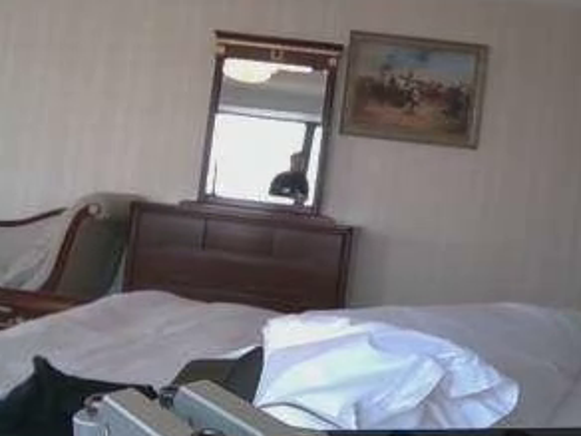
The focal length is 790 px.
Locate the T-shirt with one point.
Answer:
(22,421)

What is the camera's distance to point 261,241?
4.005 metres

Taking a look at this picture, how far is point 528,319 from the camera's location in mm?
1716

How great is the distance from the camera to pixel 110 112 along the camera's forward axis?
457.0 cm

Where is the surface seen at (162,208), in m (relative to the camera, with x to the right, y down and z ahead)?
(-0.636, -0.056, 4.098)

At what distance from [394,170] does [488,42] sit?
888 millimetres

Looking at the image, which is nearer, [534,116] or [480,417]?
[480,417]

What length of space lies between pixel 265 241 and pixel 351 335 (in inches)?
116.54

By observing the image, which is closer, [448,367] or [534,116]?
[448,367]

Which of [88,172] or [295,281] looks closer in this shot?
[295,281]

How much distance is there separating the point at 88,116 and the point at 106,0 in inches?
26.05

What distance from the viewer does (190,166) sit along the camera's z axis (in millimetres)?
4509

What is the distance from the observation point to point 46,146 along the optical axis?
4.623m

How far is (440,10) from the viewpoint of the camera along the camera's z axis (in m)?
4.296

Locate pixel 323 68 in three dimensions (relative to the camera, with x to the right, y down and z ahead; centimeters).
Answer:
(18.7, -83.6, 437.0)

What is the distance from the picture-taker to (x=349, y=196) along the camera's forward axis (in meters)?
4.388

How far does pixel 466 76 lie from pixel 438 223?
839mm

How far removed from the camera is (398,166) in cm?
434.5
